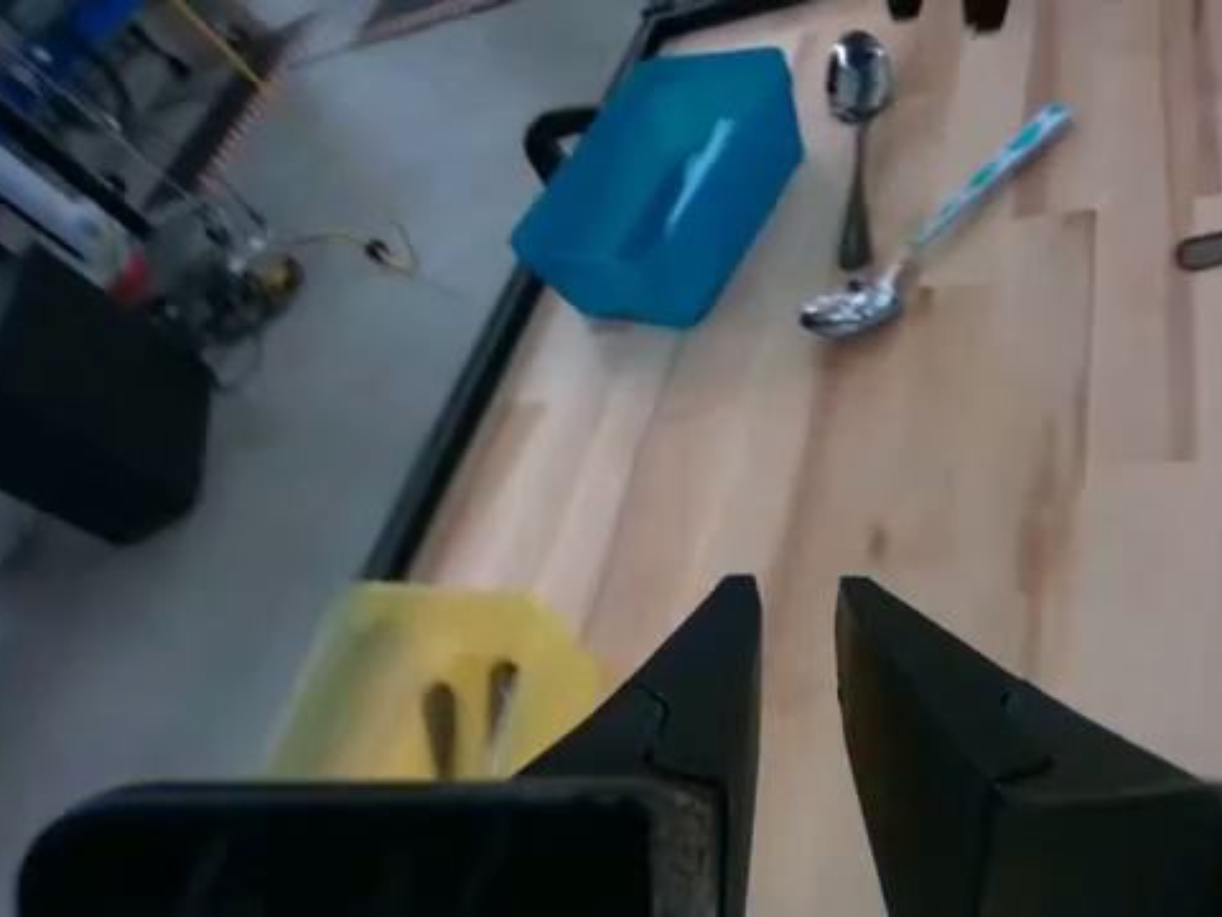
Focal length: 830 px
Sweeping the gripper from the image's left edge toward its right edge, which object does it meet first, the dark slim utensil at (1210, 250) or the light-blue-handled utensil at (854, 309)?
the light-blue-handled utensil
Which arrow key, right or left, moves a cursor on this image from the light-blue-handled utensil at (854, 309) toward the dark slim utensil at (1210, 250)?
right
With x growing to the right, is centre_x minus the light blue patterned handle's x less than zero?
yes
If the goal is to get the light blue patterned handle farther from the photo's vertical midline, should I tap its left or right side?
left
